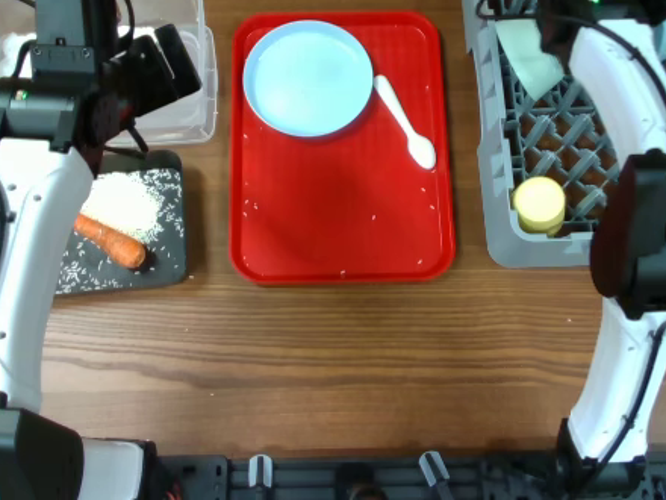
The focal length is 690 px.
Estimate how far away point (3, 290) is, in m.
0.426
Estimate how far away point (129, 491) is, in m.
0.654
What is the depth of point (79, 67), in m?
0.529
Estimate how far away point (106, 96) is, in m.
0.514
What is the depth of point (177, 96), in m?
0.661
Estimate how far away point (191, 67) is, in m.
0.670
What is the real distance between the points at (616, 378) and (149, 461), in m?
0.458
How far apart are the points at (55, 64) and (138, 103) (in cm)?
11.6
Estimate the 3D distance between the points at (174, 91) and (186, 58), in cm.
3.7
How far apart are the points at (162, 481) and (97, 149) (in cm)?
38.6
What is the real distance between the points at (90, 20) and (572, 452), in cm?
60.0
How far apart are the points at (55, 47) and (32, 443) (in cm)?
29.1
